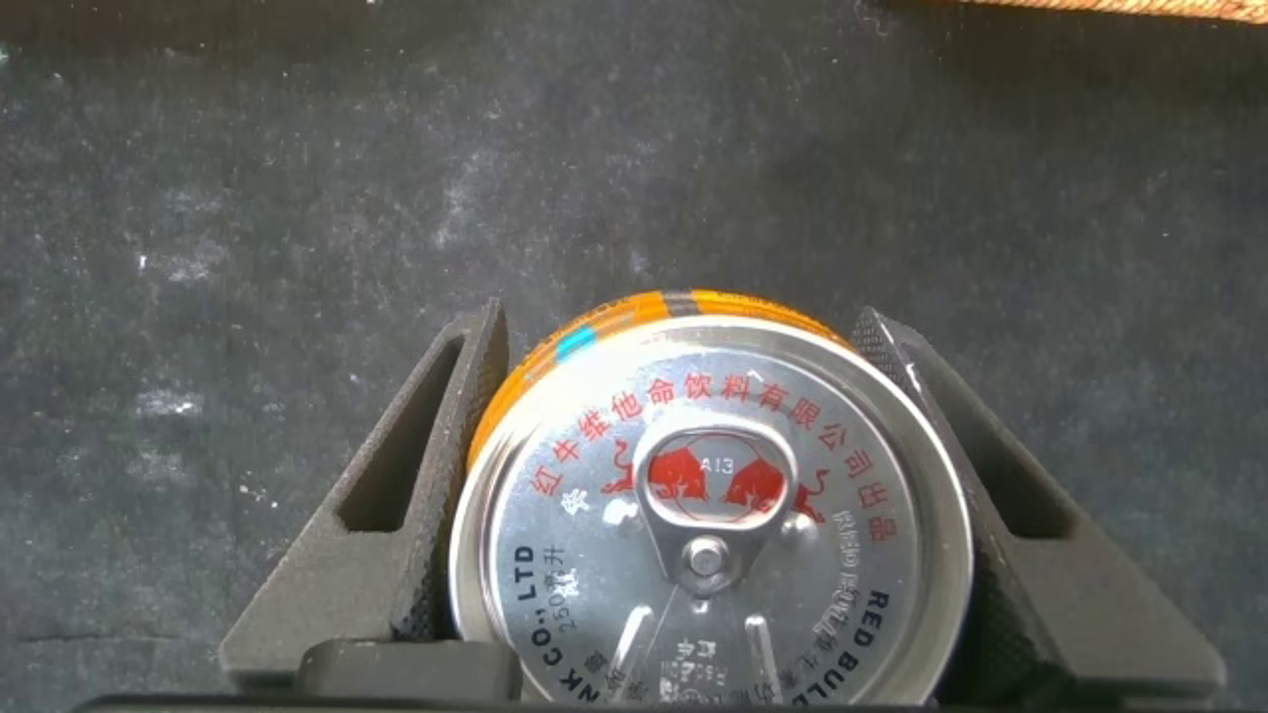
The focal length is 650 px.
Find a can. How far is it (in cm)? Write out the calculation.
Position in the image: (710, 553)
Opposite edges: (462, 497), (961, 497)
Apparent size = 961 - 462 = 499 px
Actual size ≈ 6.0 cm
Depth = focal length · actual size / apparent size = 650 · 6.0 / 499 = 7.8 cm
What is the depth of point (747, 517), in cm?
7.7
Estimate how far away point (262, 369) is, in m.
0.16
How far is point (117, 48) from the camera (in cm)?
14.9
